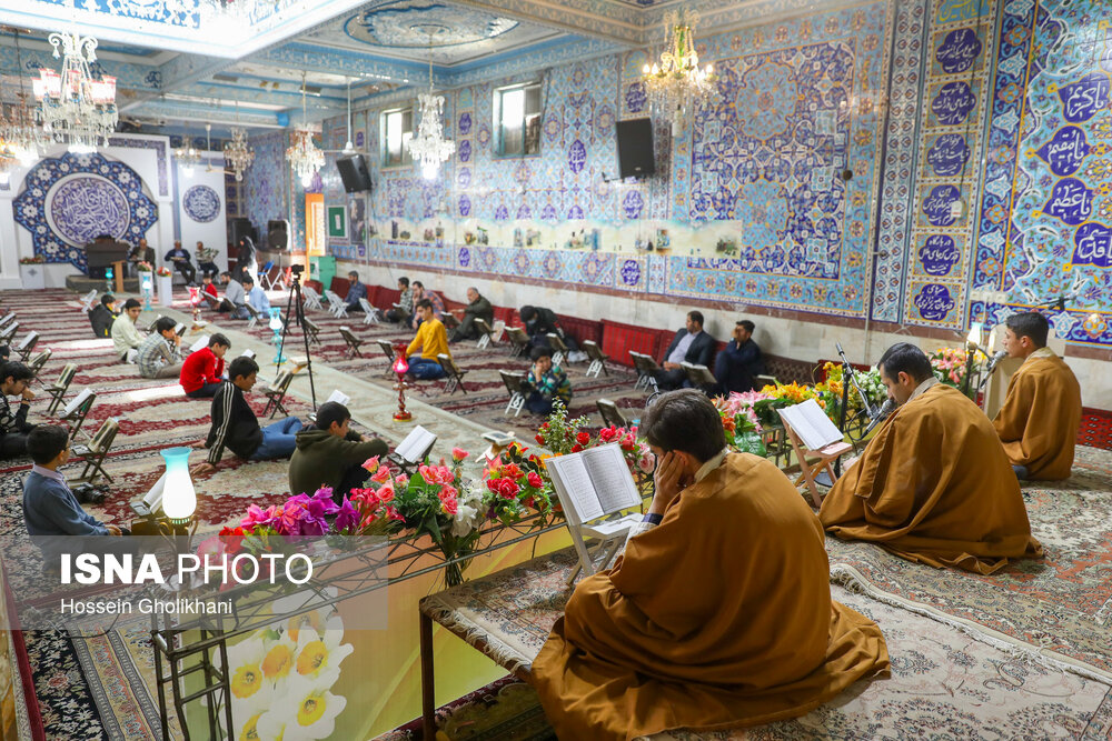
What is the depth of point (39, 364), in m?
8.625
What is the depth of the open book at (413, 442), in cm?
477.0
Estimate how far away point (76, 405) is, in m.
6.367
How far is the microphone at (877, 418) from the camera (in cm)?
493.4
